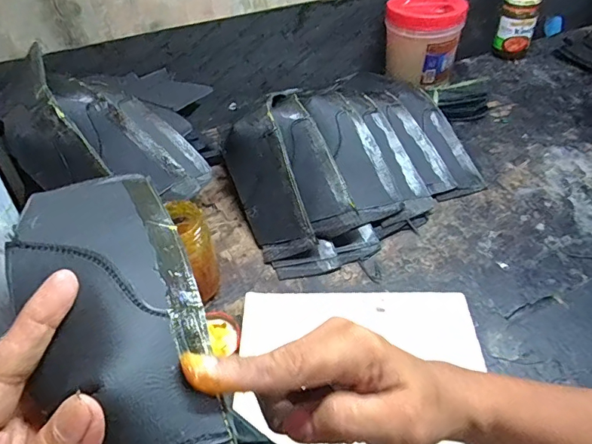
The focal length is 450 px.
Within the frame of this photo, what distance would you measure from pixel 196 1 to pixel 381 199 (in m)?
0.400

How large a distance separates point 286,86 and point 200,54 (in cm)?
16.1

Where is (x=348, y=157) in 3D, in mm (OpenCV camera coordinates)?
(65, -81, 559)

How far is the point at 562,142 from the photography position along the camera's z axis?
65.6cm

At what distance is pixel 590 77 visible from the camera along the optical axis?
75.6cm

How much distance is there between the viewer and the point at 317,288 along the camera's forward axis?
50.3 centimetres

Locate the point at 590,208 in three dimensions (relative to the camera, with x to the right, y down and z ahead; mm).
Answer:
(365, -17, 564)

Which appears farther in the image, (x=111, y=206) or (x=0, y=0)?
(x=0, y=0)

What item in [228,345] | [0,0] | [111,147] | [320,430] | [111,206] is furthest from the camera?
[0,0]

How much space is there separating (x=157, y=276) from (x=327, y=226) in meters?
0.316

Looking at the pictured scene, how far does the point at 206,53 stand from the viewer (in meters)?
0.698

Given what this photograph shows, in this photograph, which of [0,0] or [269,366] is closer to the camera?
[269,366]

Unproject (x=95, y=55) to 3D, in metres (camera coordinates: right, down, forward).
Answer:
(-0.297, -0.246, 0.647)

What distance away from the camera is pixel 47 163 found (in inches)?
19.13

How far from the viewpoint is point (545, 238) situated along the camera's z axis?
532mm

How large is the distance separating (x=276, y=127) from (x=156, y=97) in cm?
19.7

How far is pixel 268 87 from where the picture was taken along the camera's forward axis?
769 mm

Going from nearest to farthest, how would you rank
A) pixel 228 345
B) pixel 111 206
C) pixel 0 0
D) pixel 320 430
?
1. pixel 320 430
2. pixel 111 206
3. pixel 228 345
4. pixel 0 0

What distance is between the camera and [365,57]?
807mm

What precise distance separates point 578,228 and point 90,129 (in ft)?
1.907

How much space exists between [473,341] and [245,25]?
1.811ft

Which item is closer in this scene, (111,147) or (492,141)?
(111,147)

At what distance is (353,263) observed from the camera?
1.712 ft
